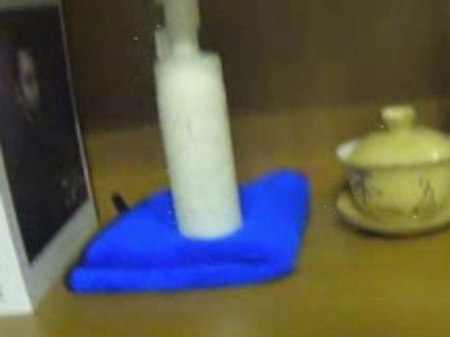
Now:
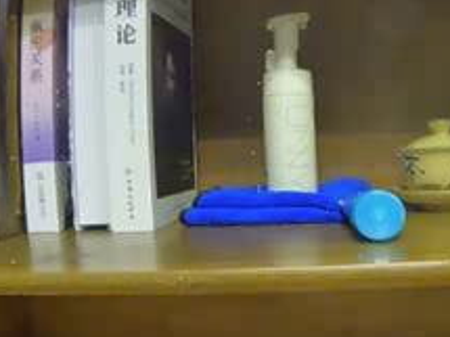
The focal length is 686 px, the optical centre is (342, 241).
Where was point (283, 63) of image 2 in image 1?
[180, 50]
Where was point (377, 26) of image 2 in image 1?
out of view
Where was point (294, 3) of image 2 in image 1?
out of view
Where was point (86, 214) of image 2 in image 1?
out of view
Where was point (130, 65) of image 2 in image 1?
out of view
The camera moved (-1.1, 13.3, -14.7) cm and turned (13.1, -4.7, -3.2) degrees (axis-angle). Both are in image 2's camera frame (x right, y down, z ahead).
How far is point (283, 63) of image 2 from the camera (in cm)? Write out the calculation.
In image 1: (180, 50)
Lens distortion: too large to triangulate
Depth by eye ≈ 57.1 cm
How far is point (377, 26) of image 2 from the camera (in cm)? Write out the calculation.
In image 1: out of view, so can't triangulate
Depth by eye ≈ 66.4 cm
